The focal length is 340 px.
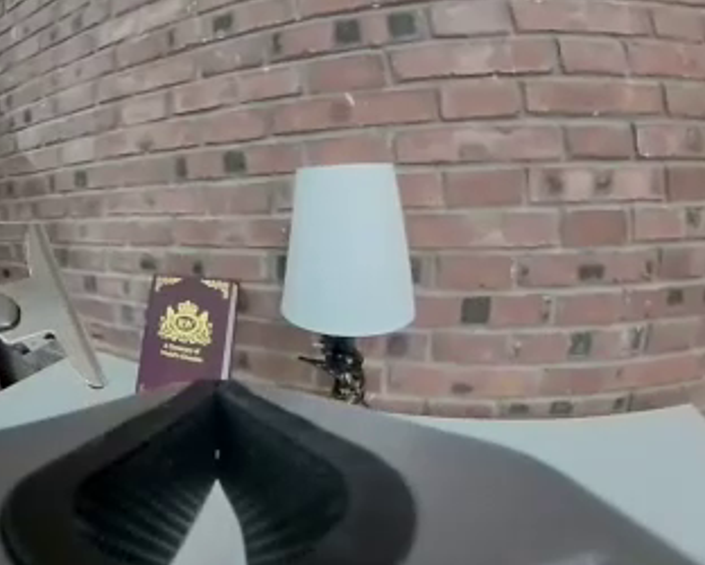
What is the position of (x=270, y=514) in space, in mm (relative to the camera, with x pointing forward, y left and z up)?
(87, 18, -64)

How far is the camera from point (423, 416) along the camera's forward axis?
0.584 metres

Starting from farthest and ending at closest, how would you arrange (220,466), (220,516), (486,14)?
(486,14), (220,516), (220,466)

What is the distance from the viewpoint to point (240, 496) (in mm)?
98

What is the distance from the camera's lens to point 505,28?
417mm

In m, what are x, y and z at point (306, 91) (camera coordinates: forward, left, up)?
(0.457, 0.052, 0.278)

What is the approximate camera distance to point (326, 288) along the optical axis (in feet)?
1.206

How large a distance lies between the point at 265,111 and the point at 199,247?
0.256 metres

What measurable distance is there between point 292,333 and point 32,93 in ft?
2.630

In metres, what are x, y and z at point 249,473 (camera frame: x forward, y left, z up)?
(0.093, 0.025, -0.056)

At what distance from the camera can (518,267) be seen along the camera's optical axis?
0.513 metres

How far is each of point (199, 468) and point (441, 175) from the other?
1.544 ft

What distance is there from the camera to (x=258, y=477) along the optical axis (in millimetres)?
90

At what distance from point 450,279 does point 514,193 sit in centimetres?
14.6

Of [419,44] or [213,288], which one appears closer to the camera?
[419,44]

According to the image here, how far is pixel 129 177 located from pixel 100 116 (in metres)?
0.150

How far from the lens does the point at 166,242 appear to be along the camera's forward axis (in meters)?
0.545

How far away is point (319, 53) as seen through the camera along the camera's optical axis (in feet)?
1.440

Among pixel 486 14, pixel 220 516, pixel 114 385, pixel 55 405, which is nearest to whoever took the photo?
pixel 220 516

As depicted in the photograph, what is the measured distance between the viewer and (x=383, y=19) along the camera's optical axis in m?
0.421

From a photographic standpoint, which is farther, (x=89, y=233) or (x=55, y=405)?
(x=89, y=233)

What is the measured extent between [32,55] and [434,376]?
1074 millimetres
